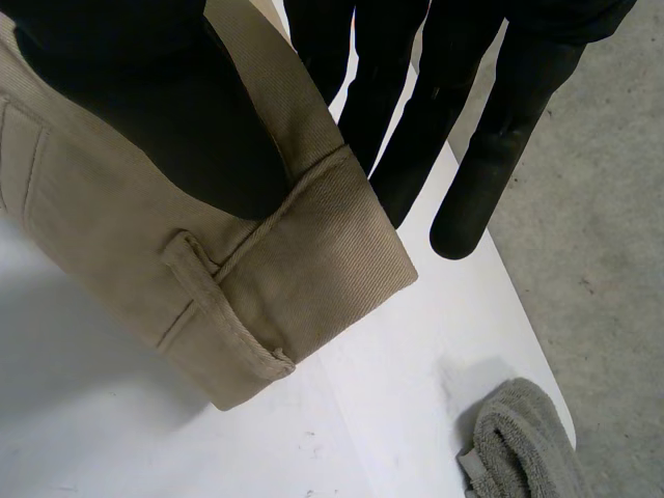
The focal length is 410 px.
### What's the length of the vector from the point at column 340, row 366 to the point at column 638, row 421 (centimetres)?
62

### what's the real distance the point at column 142, row 473 to the point at column 327, row 363
Give it in centimetres.
14

### Which lies at a shorter distance from the camera: the point at column 533, row 201 or the point at column 206, row 416?
point at column 206, row 416

### Which is farther from the spot the photo was taken from, the point at column 340, row 366 or the point at column 142, row 473?
point at column 340, row 366

### How far apart, point to point, are the point at column 325, row 411 and the point at column 206, row 416 (centimetres)?
9

### Looking at this photo, what's the depth of the point at column 638, row 421 (centimetres)?
65

### What's the distance from my viewpoint to the point at column 327, row 363 (centimetres)?
30

### Please tell me the depth of the point at column 325, row 411 as seen from the camera. Give it in centimetres.
28

